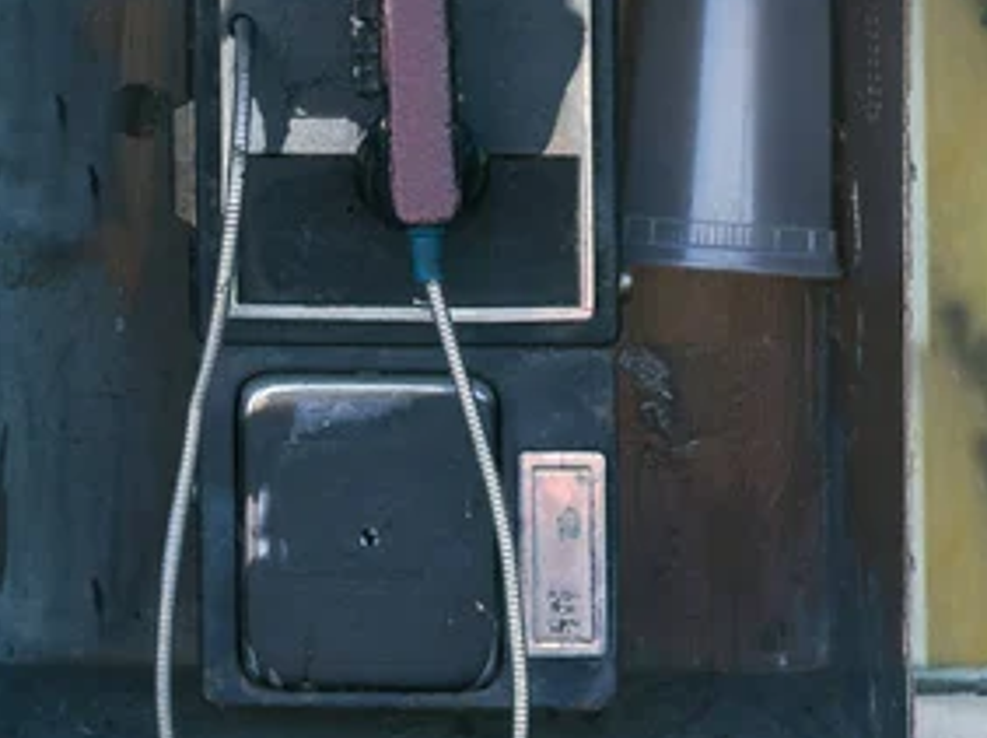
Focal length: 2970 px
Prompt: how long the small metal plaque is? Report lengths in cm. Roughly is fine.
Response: 10 centimetres

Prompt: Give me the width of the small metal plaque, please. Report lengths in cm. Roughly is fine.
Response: 4 centimetres

